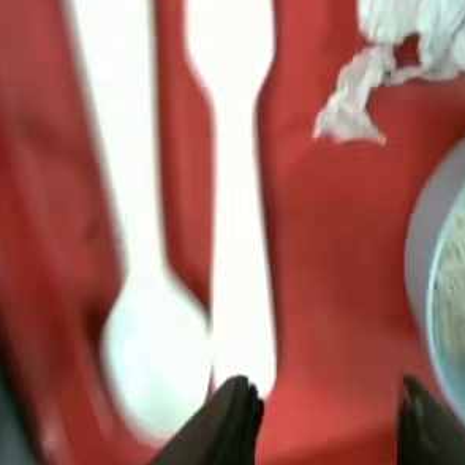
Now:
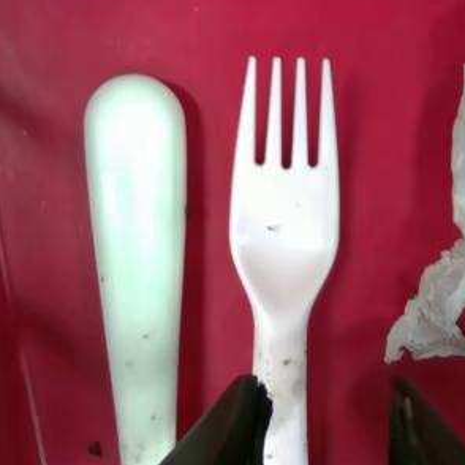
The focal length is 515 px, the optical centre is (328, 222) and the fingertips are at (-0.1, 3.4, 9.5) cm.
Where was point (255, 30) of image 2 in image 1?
out of view
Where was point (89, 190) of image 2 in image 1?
[69, 5]
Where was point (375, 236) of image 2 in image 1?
[302, 46]
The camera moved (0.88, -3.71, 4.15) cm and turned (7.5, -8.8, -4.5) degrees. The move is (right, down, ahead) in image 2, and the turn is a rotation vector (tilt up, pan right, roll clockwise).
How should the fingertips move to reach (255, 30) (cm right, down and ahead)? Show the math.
In image 1: out of view, so can't triangulate
Estimated depth: about 11.8 cm
Right of the camera = (x - centre x) * depth / focal length = (255 - 328) * 11.8 / 515 = -1.7 cm
Down from the camera = (y - centre y) * depth / focal length = (30 - 222) * 11.8 / 515 = -4.4 cm
Offset = (right, down, depth) - fingertips = (-1.7, -4.4, 11.8) - (-0.1, 3.4, 9.5) = (-1.6, -7.8, 2.3) cm
Between the fingers? no
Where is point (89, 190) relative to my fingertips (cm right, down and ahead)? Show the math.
In image 1: (69, 5)
Lens distortion: small
Without the rotation = (69, 5) rotated by (-7.5, 8.8, 4.5) degrees = (184, 76)
Parallax in y = 76 - 190 = -114 px
Pixels from centre = 76 - 222 = -146 px
Depth = (focal length * move down - pixels from centre * move ahead) / parallax = (515 * (-3.71) - (-146) * 4.15) / (-114) = (-1910.65 - (-605.9)) / (-114) = -1304.75 / (-114) = 11.4 cm
Right of the camera = (x - centre x) * depth / focal length = (89 - 328) * 11.4 / 515 = -5.3 cm
Down from the camera = (y - centre y) * depth / focal length = (190 - 222) * 11.4 / 515 = -0.7 cm
Offset = (right, down, depth) - fingertips = (-5.3, -0.7, 11.4) - (-0.1, 3.4, 9.5) = (-5.2, -4.1, 1.9) cm
Between the fingers? no
